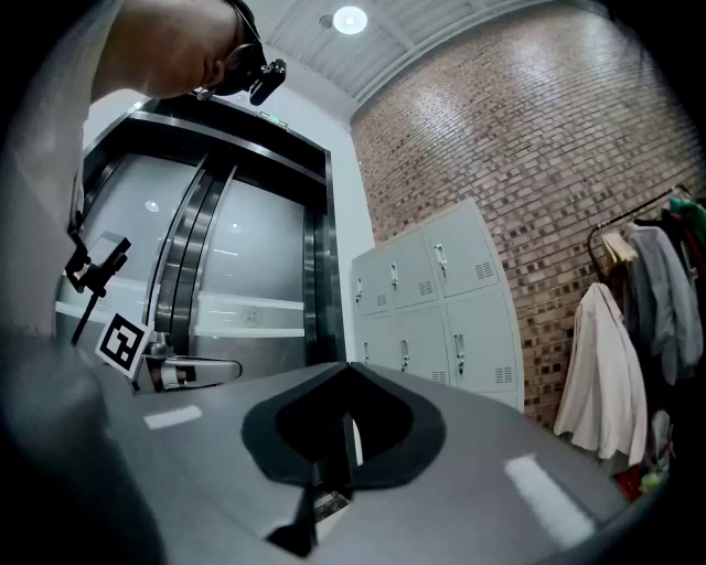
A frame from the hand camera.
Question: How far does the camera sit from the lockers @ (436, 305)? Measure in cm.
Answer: 71 centimetres

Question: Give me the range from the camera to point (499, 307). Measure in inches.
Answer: 20 inches

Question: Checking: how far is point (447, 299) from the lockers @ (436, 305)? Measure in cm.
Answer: 6 centimetres

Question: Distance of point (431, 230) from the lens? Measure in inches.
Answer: 29 inches

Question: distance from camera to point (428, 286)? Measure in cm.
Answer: 75 centimetres

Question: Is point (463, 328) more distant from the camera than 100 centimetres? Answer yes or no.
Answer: No

